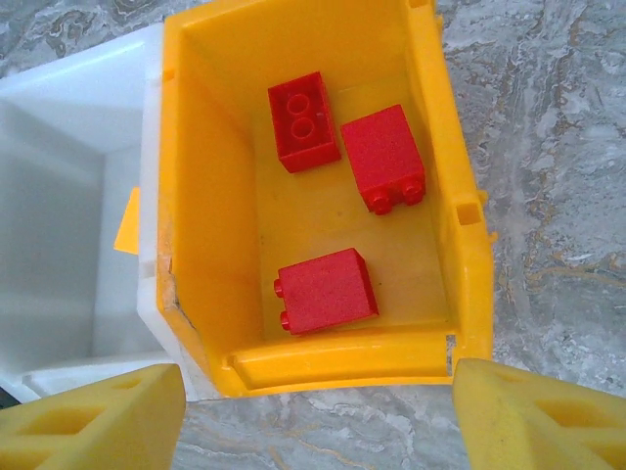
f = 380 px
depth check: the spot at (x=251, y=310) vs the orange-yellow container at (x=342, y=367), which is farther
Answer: It's the spot at (x=251, y=310).
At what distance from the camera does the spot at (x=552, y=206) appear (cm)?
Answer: Approximately 18.7cm.
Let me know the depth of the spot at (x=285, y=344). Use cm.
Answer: The camera is 16.5cm from the spot at (x=285, y=344).
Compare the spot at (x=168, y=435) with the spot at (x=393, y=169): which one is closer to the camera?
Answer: It's the spot at (x=168, y=435).
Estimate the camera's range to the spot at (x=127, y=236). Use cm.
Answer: I'd estimate 21.7cm.
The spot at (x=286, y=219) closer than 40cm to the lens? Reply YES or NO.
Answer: YES
